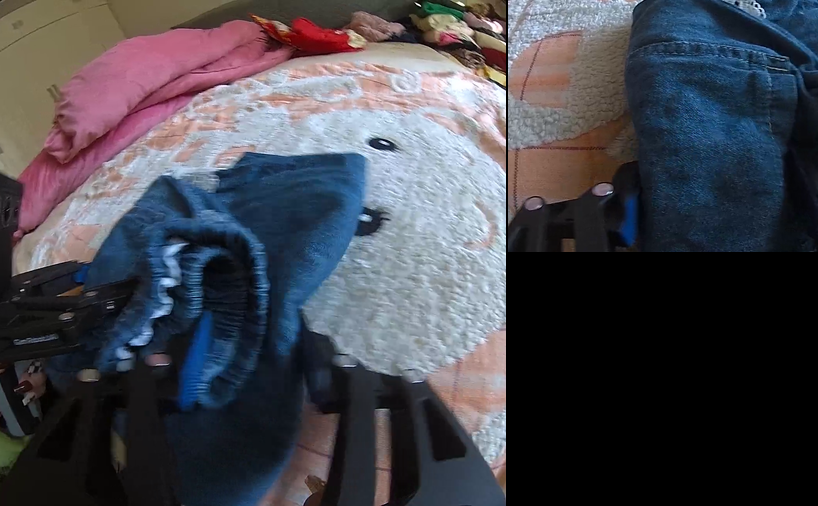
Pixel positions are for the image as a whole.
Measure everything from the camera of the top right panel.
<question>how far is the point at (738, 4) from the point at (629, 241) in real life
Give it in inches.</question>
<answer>Estimated: 5 in.</answer>
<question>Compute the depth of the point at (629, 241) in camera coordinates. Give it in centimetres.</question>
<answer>It's about 7 cm away.</answer>
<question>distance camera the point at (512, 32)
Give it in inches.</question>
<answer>About 6 in.</answer>
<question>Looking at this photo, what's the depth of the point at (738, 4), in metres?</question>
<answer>0.12 m, roughly.</answer>
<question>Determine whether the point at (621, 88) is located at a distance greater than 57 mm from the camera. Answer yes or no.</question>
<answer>Yes</answer>
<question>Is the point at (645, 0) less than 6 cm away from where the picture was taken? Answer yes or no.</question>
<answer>No</answer>
